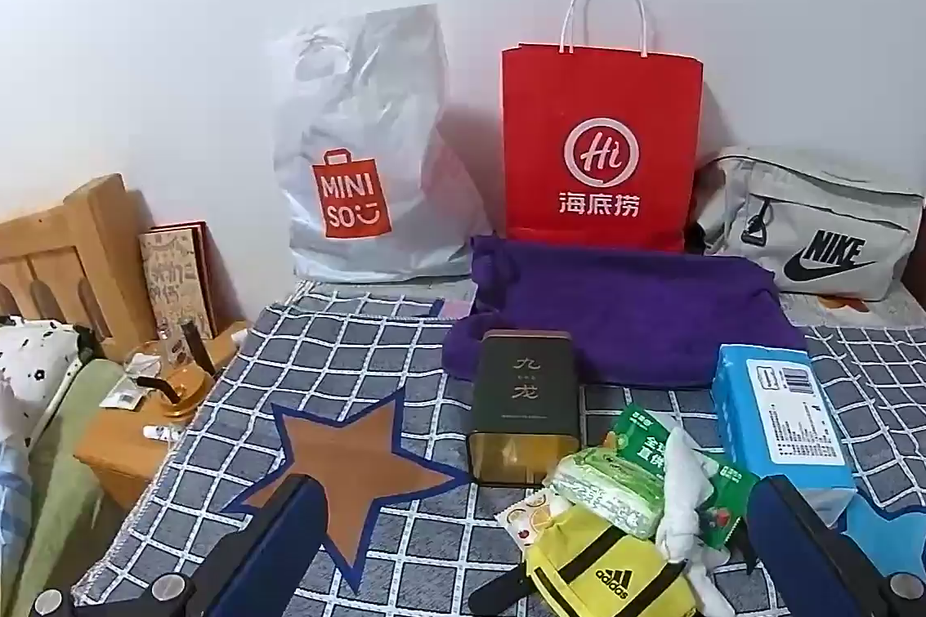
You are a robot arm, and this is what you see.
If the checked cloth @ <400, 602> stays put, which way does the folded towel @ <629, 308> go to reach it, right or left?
left
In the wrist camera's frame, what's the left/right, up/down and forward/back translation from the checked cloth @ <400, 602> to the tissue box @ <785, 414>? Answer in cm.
right by 28.2 cm, up by 11.3 cm, forward by 6.8 cm
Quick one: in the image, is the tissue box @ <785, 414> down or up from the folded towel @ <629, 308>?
down
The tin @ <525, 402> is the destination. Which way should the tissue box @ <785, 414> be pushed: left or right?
left
